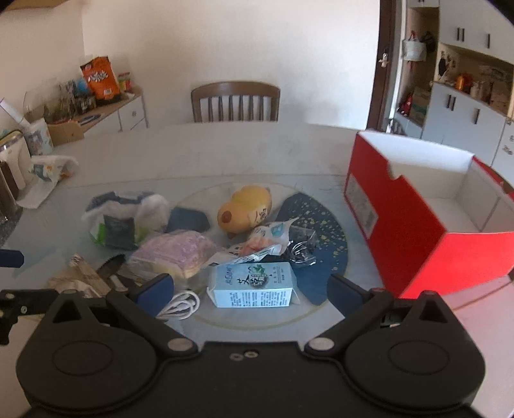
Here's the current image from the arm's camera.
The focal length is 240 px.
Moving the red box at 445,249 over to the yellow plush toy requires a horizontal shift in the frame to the left.
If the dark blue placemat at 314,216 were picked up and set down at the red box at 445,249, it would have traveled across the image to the right.
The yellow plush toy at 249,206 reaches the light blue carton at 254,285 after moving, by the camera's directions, 0.005 metres to the right, 0.070 metres down and 0.066 metres back.
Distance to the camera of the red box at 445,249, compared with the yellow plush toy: closer.
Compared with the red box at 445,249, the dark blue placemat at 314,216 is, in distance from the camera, farther.
